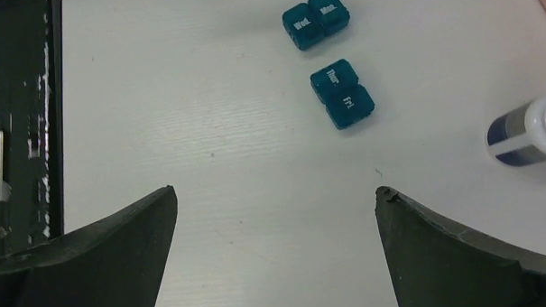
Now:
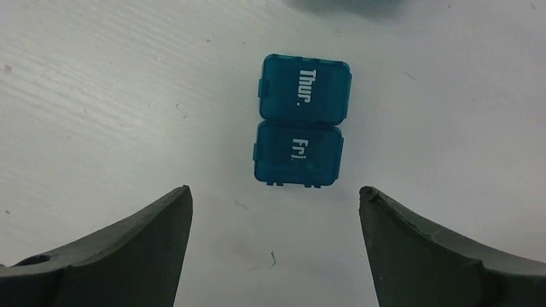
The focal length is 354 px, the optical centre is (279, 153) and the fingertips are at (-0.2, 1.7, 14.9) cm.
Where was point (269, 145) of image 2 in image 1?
[335, 108]
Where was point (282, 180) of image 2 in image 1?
[350, 119]
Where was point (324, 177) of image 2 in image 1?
[368, 107]
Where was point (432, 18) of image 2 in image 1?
[368, 23]
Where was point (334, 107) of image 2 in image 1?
[351, 77]
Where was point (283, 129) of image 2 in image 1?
[336, 98]
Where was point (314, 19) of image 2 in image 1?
[320, 57]
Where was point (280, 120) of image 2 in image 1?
[332, 95]
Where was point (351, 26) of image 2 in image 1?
[337, 49]
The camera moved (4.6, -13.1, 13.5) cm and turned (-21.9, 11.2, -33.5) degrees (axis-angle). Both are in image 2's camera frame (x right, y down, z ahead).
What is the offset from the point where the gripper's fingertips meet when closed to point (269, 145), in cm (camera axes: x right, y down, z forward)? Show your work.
In image 1: (335, 108)
Lens distortion: small
With the camera's turn undone = (335, 108) rotated by (21.9, -11.2, 33.5) degrees = (329, -10)
Shift in y = -10 - 145 = -155 px
Pixels from centre = -10 - 153 = -163 px
Depth = (focal length * move down - pixels from centre * move ahead) / shift = (354 * (-13.1) - (-163) * 13.5) / (-155) = (-4637.4 - (-2200.5)) / (-155) = -2436.9 / (-155) = 15.7 cm
Right of the camera = (x - centre x) * depth / focal length = (269 - 279) * 15.7 / 354 = -0.4 cm
Down from the camera = (y - centre y) * depth / focal length = (145 - 153) * 15.7 / 354 = -0.4 cm
From the fingertips = (right, down, depth) - fingertips = (-0.4, -0.4, 15.7) - (-0.2, 1.7, 14.9) = (-0.2, -2.1, 0.8) cm
Between the fingers? no
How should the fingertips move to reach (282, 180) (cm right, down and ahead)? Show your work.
In image 1: (350, 119)
Lens distortion: small
With the camera's turn undone = (350, 119) rotated by (21.9, -11.2, 33.5) degrees = (334, 11)
Shift in y = 11 - 180 = -169 px
Pixels from centre = 11 - 153 = -142 px
Depth = (focal length * move down - pixels from centre * move ahead) / shift = (354 * (-13.1) - (-142) * 13.5) / (-169) = (-4637.4 - (-1917)) / (-169) = -2720.4 / (-169) = 16.1 cm
Right of the camera = (x - centre x) * depth / focal length = (282 - 279) * 16.1 / 354 = 0.1 cm
Down from the camera = (y - centre y) * depth / focal length = (180 - 153) * 16.1 / 354 = 1.2 cm
From the fingertips = (right, down, depth) - fingertips = (0.1, 1.2, 16.1) - (-0.2, 1.7, 14.9) = (0.3, -0.5, 1.2) cm
Between the fingers? maybe
